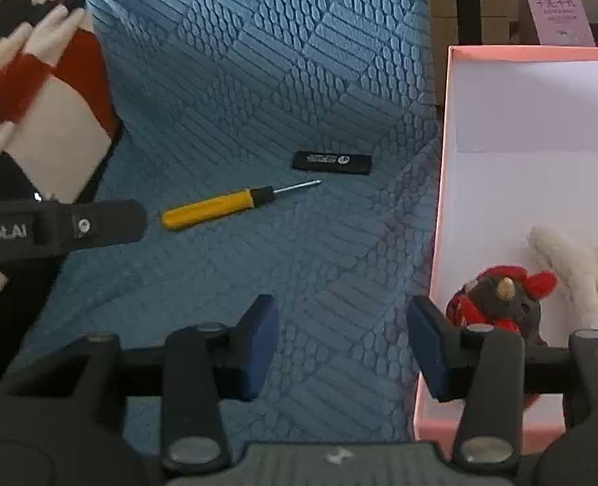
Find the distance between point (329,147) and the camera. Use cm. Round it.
52 centimeters
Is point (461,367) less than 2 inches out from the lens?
no
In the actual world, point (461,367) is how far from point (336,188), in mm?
401 millimeters
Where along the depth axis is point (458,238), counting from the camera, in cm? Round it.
40 centimeters
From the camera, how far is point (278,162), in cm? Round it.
53 centimeters
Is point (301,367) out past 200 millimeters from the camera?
yes
